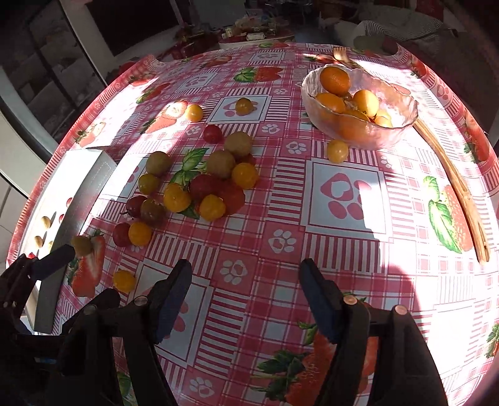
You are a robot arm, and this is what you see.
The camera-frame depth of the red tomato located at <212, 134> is 18.3cm.
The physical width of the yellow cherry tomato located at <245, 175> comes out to 2.1cm.
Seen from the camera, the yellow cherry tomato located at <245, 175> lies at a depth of 14.8cm.
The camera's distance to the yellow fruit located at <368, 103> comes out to 14.9cm.
